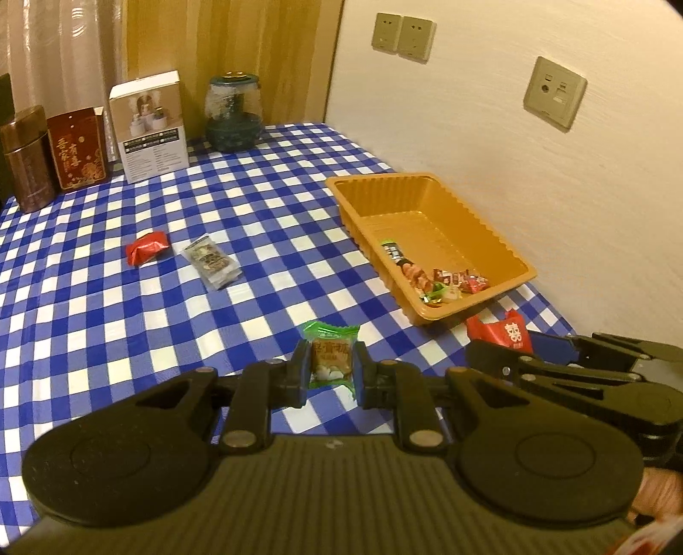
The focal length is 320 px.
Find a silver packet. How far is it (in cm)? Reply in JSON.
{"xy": [211, 263], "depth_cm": 37.1}
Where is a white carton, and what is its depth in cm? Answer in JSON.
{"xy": [149, 126], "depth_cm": 46.6}
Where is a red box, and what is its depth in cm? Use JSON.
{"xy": [79, 147], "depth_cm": 42.7}
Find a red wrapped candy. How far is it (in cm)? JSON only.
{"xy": [146, 247], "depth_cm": 38.0}
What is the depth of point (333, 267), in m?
0.424
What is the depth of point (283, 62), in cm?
64.4
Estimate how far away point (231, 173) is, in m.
0.571
